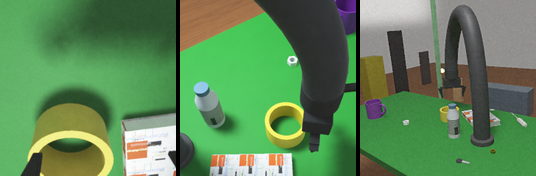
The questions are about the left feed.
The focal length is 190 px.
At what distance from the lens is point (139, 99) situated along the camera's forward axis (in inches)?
9.01

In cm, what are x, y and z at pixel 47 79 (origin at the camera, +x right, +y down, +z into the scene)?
(-4.6, -0.9, 20.6)

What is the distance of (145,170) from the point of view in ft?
0.859

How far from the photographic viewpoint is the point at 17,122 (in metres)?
0.232

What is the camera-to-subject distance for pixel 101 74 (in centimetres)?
20.8

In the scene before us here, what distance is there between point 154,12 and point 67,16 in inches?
3.20

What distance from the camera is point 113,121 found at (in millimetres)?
243

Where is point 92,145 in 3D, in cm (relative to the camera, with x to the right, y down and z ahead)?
(0.6, 7.9, 26.0)

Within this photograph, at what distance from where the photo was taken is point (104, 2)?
0.173 m

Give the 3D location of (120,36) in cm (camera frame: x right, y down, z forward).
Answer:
(3.1, -5.2, 18.9)

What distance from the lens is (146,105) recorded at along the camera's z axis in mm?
234

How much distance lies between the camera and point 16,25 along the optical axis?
0.174 metres

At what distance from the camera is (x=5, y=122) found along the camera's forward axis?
0.755 feet
